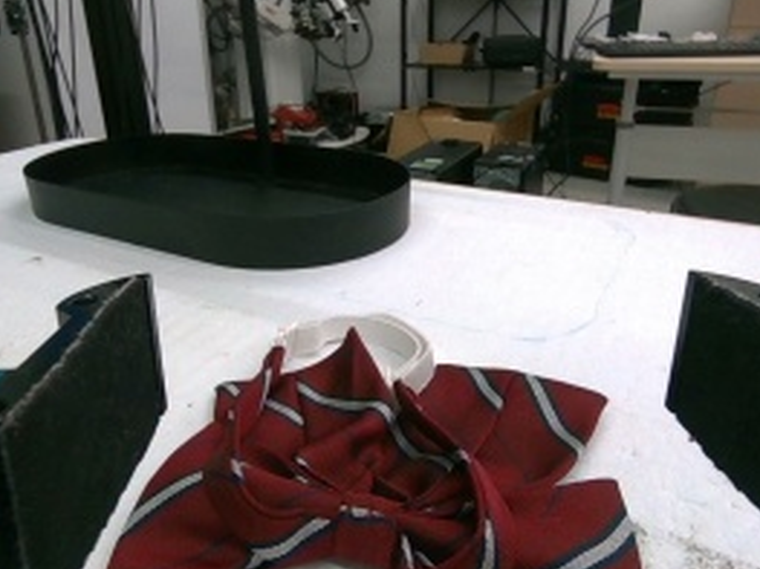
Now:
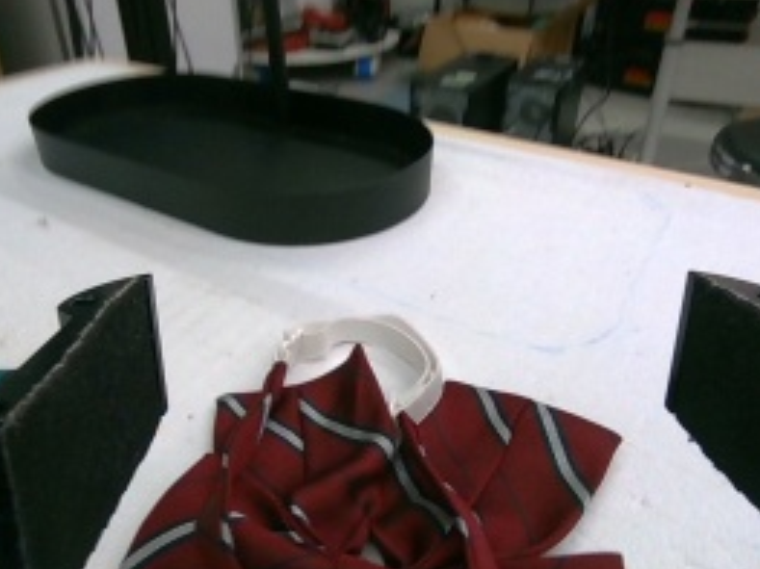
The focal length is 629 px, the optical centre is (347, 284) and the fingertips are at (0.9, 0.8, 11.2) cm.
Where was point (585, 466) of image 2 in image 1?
[575, 424]
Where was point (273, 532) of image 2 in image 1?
[280, 477]
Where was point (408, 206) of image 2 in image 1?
[390, 234]
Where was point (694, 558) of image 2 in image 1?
[686, 495]
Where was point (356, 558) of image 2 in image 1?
[363, 495]
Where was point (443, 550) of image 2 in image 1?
[447, 485]
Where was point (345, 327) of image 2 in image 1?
[337, 324]
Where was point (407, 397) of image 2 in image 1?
[402, 371]
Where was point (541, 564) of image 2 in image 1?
[541, 494]
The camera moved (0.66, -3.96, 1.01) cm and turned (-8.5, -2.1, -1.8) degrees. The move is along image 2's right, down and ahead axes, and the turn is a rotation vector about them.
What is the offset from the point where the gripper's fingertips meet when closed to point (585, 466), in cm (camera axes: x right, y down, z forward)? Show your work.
Same point in image 1: (575, 424)
Lens distortion: small
With the camera's turn undone = (575, 424) rotated by (8.5, 2.1, 1.8) degrees = (593, 337)
Disparity in y = 337 - 466 = -129 px
Pixels from centre = 337 - 284 = 53 px
Depth = (focal length * move down - pixels from centre * move ahead) / disparity = (629 * (-3.96) - 53 * 1.01) / (-129) = (-2490.84 - 53.53) / (-129) = -2544.37 / (-129) = 19.7 cm
Right of the camera = (x - centre x) * depth / focal length = (585 - 347) * 19.7 / 629 = 7.5 cm
Down from the camera = (y - centre y) * depth / focal length = (466 - 284) * 19.7 / 629 = 5.7 cm
From the fingertips = (right, down, depth) - fingertips = (7.5, 5.7, 19.7) - (0.9, 0.8, 11.2) = (6.6, 4.9, 8.5) cm
Between the fingers? no
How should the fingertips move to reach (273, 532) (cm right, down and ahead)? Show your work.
Same point in image 1: (280, 477)
Lens distortion: small
With the camera's turn undone = (280, 477) rotated by (8.5, 2.1, 1.8) degrees = (301, 376)
Disparity in y = 376 - 532 = -156 px
Pixels from centre = 376 - 284 = 92 px
Depth = (focal length * move down - pixels from centre * move ahead) / disparity = (629 * (-3.96) - 92 * 1.01) / (-156) = (-2490.84 - 92.92) / (-156) = -2583.76 / (-156) = 16.6 cm
Right of the camera = (x - centre x) * depth / focal length = (273 - 347) * 16.6 / 629 = -2.0 cm
Down from the camera = (y - centre y) * depth / focal length = (532 - 284) * 16.6 / 629 = 6.5 cm
From the fingertips = (right, down, depth) - fingertips = (-2.0, 6.5, 16.6) - (0.9, 0.8, 11.2) = (-2.9, 5.7, 5.4) cm
Between the fingers? no
